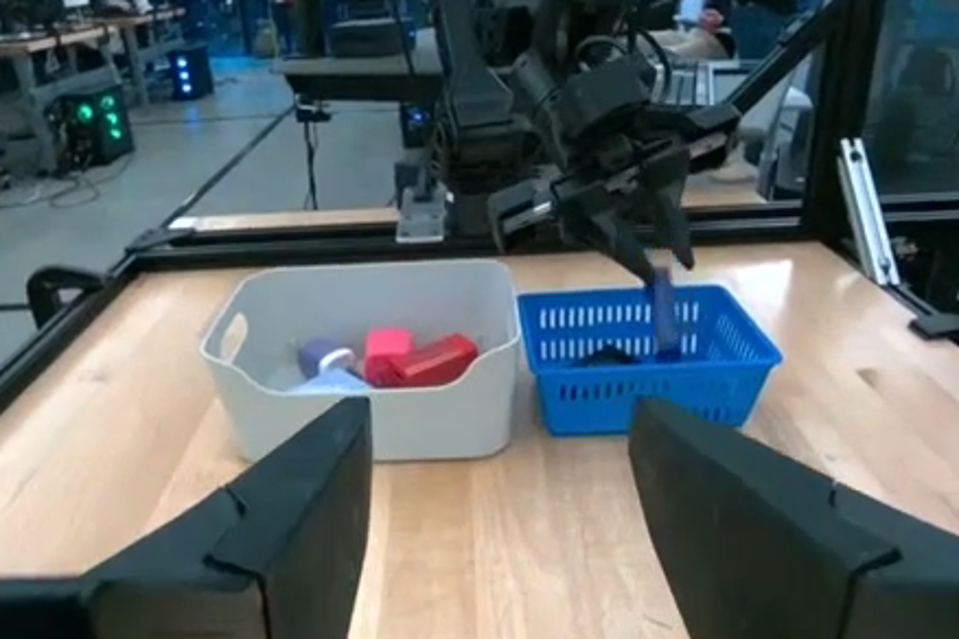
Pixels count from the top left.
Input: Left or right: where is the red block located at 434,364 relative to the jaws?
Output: left
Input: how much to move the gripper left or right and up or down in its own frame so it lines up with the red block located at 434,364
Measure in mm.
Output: 10 mm left, then 146 mm down
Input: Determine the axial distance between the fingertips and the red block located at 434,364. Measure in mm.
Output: around 328 mm
